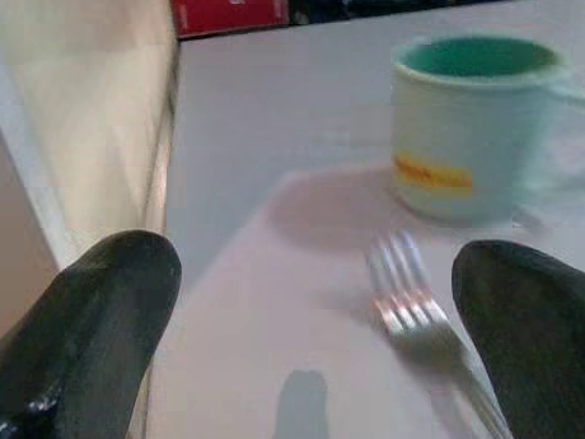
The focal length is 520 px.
- So how far away from us is the fork at pixel x=421, y=316 in this picture, in inches? Round it. Tell me briefly.
- The depth of the fork at pixel x=421, y=316 is 9 inches.
- Tell me the distance from the viewpoint to the point at x=219, y=171. Answer in inches. Round it. Answer in a sentence.
- Judging by eye, the point at x=219, y=171 is 14 inches from the camera.
- Please report the distance between the lens and the point at x=463, y=172. Answer in inches. Round it. Answer in a sentence.
- The point at x=463, y=172 appears at a camera distance of 10 inches.
- What's the camera depth reading for the point at x=338, y=261, in inches? Round it. Tell me briefly.
- The point at x=338, y=261 is at a depth of 10 inches.
- Please give distance of the fork at pixel x=421, y=316 from the point at x=216, y=158. Answer in inches. Round it. Answer in a sentence.
- As the crow flies, the fork at pixel x=421, y=316 to the point at x=216, y=158 is 8 inches.
- dist the point at x=10, y=125 to the point at x=62, y=13, in inches? Round it. Answer in a sentence.
- The straight-line distance between the point at x=10, y=125 and the point at x=62, y=13 is 3 inches.
- Tell me the distance between the camera and the point at x=480, y=174. Answer in inches. Round it. Answer in a sentence.
- The point at x=480, y=174 appears at a camera distance of 10 inches.
- depth from camera for the point at x=216, y=158
Answer in inches. Round it. Answer in a sentence.
- The point at x=216, y=158 appears at a camera distance of 14 inches.
